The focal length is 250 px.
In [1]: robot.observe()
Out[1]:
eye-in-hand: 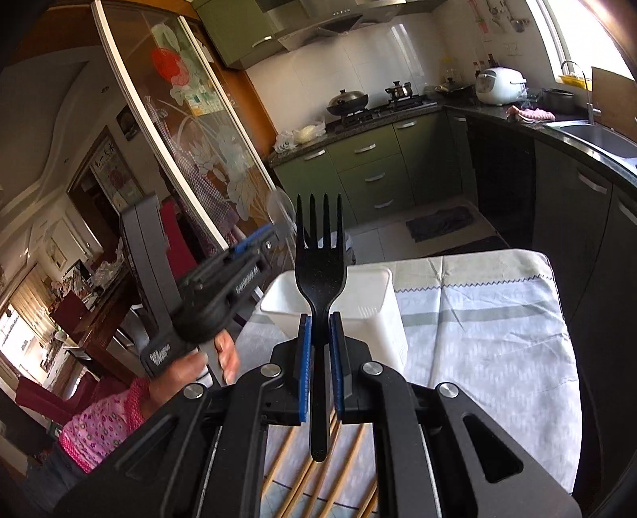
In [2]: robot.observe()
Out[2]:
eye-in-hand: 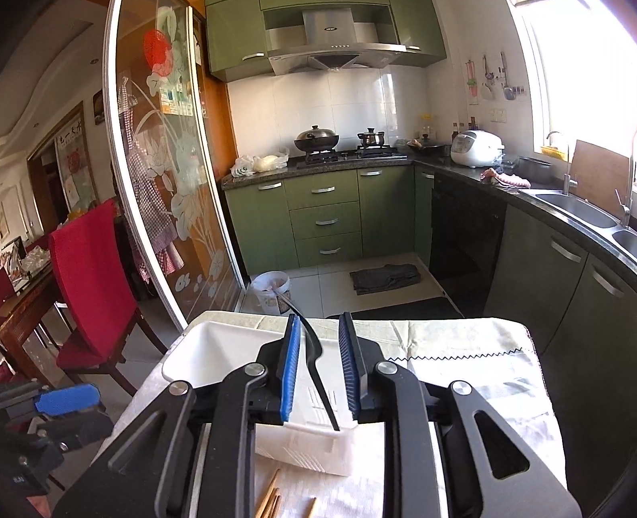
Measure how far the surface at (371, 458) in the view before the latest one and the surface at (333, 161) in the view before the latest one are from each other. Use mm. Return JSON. {"answer_mm": 1620}
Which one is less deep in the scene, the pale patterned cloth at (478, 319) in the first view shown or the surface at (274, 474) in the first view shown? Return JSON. {"answer": "surface at (274, 474) in the first view shown"}
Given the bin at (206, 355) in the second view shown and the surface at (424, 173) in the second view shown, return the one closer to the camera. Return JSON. {"answer": "bin at (206, 355) in the second view shown"}
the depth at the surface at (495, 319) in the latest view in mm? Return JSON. {"answer_mm": 320}
